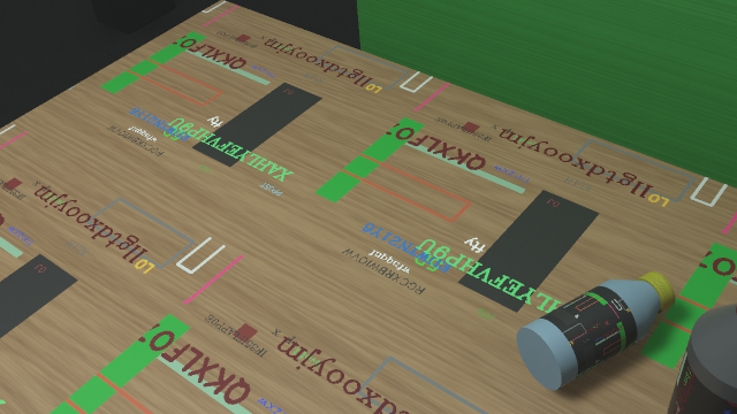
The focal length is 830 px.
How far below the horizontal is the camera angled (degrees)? 42
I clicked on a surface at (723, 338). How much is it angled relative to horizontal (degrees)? 53
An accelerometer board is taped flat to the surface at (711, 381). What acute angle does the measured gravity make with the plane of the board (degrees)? 1
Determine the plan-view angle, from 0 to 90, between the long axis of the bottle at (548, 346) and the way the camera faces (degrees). 62
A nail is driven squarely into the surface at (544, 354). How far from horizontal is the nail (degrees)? 0
